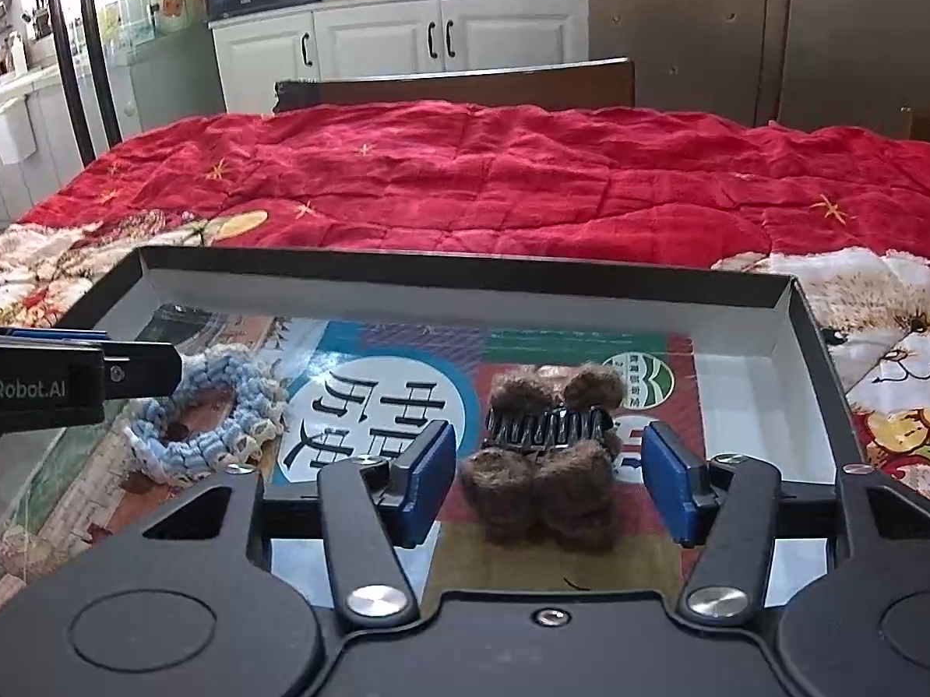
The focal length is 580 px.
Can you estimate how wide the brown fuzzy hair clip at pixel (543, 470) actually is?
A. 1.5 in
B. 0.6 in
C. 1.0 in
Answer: A
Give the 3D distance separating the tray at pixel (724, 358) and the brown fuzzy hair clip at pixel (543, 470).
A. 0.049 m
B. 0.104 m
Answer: B
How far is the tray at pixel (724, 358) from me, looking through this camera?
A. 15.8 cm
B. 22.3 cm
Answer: B
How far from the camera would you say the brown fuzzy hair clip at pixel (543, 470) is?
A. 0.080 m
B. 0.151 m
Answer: B
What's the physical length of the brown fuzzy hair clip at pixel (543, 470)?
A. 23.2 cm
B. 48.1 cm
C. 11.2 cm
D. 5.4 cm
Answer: D
